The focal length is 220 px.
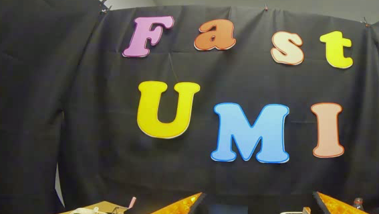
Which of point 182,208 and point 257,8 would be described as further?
point 257,8

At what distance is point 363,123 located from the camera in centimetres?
80.5

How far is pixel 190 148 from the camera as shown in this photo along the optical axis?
1005 millimetres

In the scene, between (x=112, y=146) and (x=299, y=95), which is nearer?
(x=299, y=95)

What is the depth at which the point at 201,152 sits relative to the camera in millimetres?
988

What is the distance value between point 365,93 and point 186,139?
937 millimetres

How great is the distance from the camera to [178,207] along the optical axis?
0.12 m

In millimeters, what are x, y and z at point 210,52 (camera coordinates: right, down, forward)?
(102, -335, 1142)

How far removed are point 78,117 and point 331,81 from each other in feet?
4.71

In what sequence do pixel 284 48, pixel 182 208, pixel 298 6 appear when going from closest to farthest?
pixel 182 208 → pixel 284 48 → pixel 298 6

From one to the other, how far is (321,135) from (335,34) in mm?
718

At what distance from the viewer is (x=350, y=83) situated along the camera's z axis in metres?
0.90

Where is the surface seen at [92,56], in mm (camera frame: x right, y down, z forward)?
(-680, -366, 1335)

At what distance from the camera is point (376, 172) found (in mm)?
699

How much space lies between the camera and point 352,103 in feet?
2.87

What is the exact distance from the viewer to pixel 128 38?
1320 mm

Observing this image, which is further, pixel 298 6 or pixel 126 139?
pixel 298 6

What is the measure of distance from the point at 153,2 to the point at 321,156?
3.07 m

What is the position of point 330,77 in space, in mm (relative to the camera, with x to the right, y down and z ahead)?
(707, -183, 942)

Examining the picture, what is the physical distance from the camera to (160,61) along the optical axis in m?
1.20

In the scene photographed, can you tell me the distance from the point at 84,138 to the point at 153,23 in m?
0.88

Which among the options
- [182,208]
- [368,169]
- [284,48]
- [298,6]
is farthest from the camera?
[298,6]

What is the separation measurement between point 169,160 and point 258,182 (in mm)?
424
